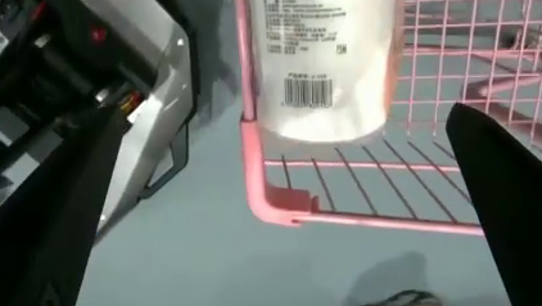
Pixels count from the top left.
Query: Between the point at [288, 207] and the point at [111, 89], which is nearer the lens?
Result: The point at [288, 207].
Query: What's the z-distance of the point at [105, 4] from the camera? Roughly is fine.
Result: Close to 713 millimeters.
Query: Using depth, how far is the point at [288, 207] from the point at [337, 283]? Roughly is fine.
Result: Roughly 1036 millimeters.
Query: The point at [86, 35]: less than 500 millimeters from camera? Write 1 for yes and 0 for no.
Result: 0
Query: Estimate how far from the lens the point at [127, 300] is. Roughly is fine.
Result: The depth is 1380 millimeters.
